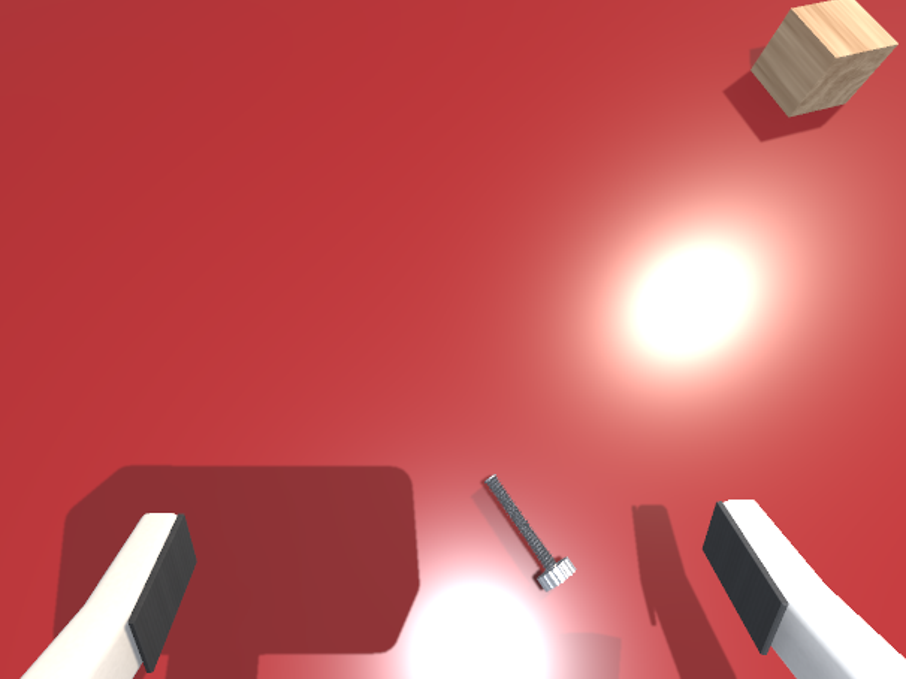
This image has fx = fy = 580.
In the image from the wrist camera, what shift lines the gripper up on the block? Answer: right: 141 mm, up: 85 mm
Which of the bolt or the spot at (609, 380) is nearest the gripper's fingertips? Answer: the bolt
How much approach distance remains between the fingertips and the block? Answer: 138 mm
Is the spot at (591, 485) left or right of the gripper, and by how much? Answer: right: 41 mm
